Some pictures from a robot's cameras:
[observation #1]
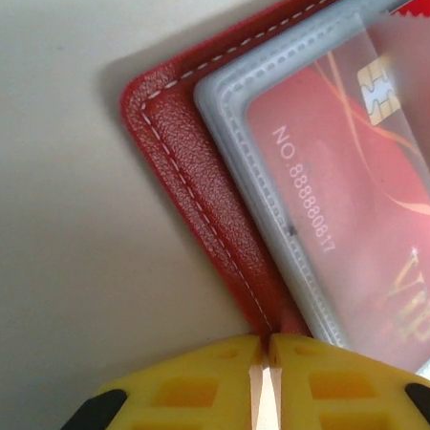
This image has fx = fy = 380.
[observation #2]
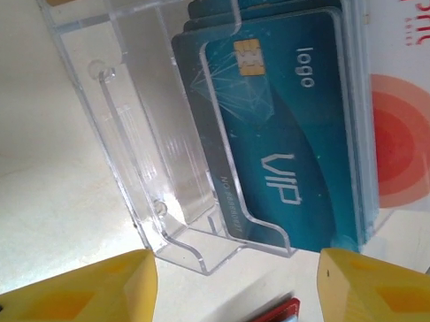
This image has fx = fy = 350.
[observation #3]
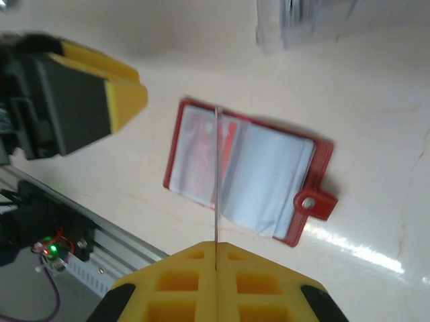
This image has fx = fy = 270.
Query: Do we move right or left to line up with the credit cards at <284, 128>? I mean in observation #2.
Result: Right!
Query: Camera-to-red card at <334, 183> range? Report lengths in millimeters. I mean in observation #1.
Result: Around 75 millimetres.
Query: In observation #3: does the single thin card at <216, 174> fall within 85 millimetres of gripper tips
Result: Nope.
